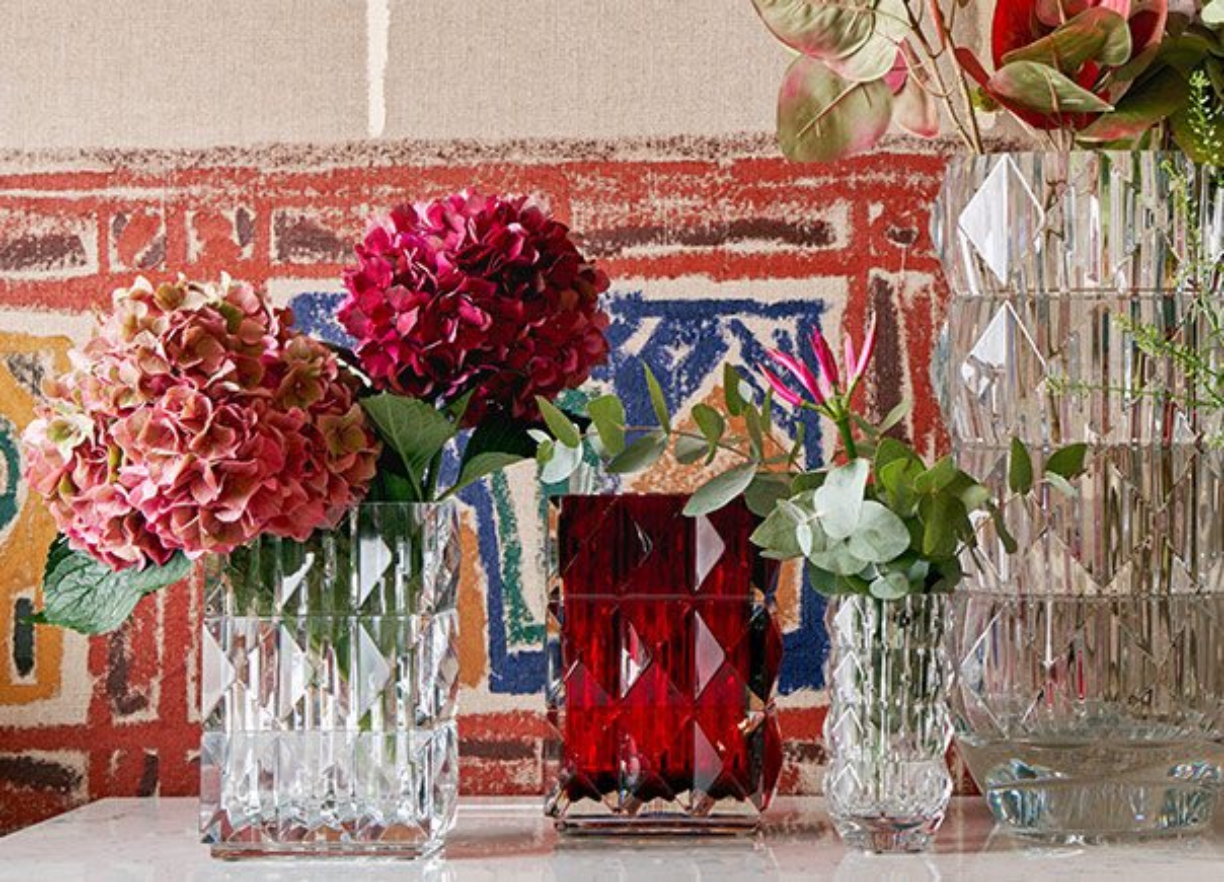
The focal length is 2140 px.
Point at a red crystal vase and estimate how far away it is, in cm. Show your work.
Position in the image: (659, 666)
Endpoints: (647, 495), (671, 828)
Apparent size = sqrt((671 - 647)**2 + (828 - 495)**2) = 334 px
Real size ~ 19.4 cm
Distance = focal length * real size / apparent size = 2140 * 19.4 / 334 = 124.3 cm
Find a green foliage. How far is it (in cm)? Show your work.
Position in the image: (827, 505)
Endpoints: (540, 432), (1010, 534)
Apparent size = sqrt((1010 - 540)**2 + (534 - 432)**2) = 481 px
Real size ~ 26.7 cm
Distance = focal length * real size / apparent size = 2140 * 26.7 / 481 = 118.8 cm
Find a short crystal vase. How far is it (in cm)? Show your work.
Position in the image: (335, 690)
Endpoints: (298, 852), (375, 503)
Apparent size = sqrt((375 - 298)**2 + (852 - 503)**2) = 357 px
Real size ~ 20.4 cm
Distance = focal length * real size / apparent size = 2140 * 20.4 / 357 = 122.3 cm
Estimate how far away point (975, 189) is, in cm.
125.4
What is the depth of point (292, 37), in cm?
147.1
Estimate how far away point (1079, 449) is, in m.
1.202
